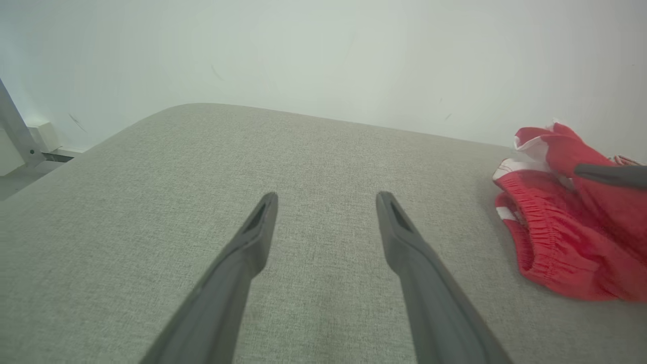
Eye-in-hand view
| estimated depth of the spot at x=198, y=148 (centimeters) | 31.2 |
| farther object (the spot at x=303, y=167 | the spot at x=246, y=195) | spot at x=303, y=167 |
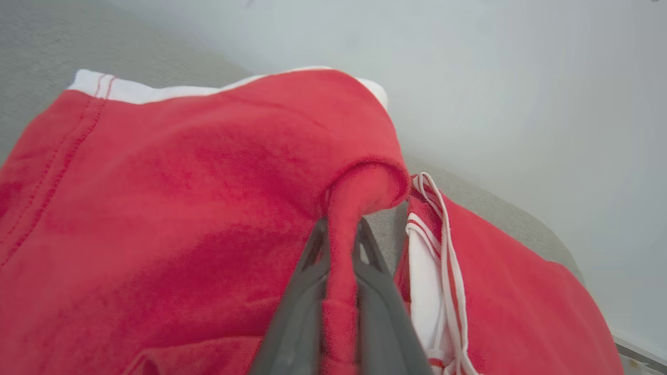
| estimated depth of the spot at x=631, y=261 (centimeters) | 48.2 |
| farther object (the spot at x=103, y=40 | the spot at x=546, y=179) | spot at x=546, y=179 |
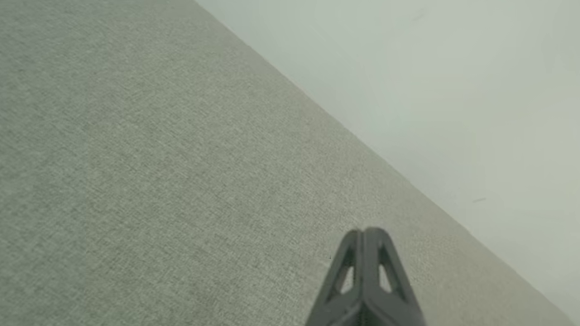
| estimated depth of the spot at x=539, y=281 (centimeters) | 64.1 |
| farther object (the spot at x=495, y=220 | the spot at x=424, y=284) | spot at x=495, y=220 |
